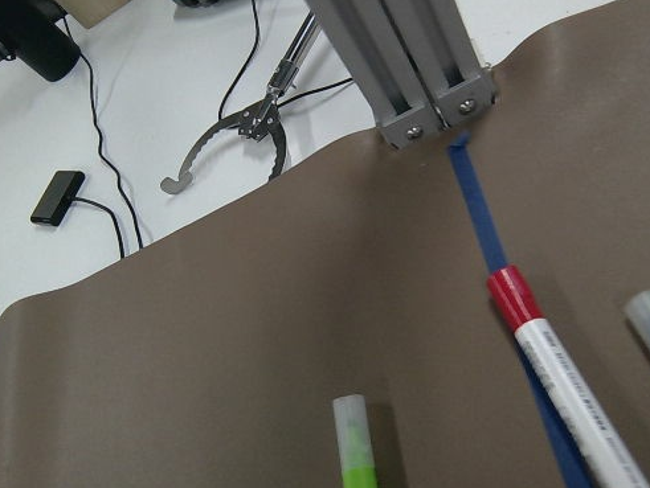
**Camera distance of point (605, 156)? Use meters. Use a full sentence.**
In this image, the depth of point (605, 156) is roughly 0.304 meters.

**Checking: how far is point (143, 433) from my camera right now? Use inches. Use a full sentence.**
From the lens, point (143, 433) is about 14.4 inches away.

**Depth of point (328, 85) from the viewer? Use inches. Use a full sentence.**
Along the camera's viewing axis, point (328, 85) is 24.0 inches out.

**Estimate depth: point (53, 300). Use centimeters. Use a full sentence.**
Point (53, 300) lies at roughly 47.3 centimeters from the camera.

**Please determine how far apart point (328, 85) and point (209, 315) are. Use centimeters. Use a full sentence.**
As the crow flies, point (328, 85) to point (209, 315) is 31.0 centimeters.

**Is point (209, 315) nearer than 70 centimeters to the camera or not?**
Yes.

